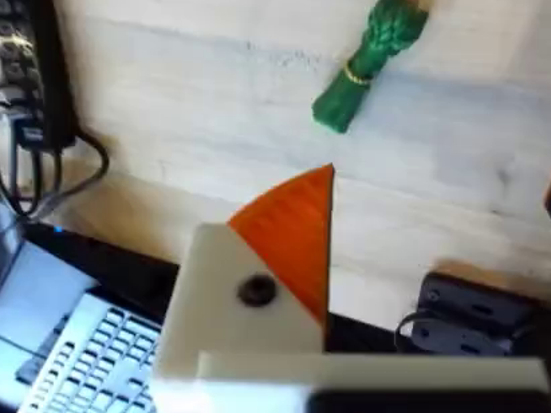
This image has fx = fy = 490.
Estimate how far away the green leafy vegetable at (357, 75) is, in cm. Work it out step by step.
Actual span ≈ 9.6 cm
Edge pixels: (323, 124), (411, 0)
Span in pixels = √((411 − 323)² + (124 − 0)²) = 152 px
Depth = focal length × actual span ÷ span in pixels = 490 × 9.6 ÷ 152 = 30.9 cm
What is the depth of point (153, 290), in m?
0.482
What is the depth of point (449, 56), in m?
0.308
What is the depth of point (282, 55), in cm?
35.4
